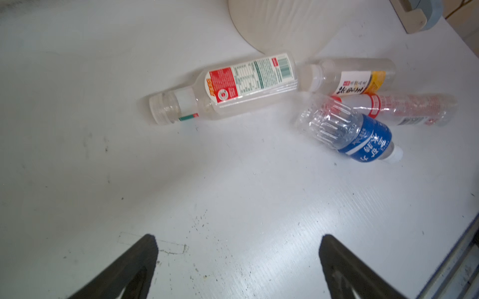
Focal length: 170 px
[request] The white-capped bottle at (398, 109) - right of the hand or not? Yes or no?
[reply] Yes
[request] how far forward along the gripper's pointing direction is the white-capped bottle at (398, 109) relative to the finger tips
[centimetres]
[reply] 20
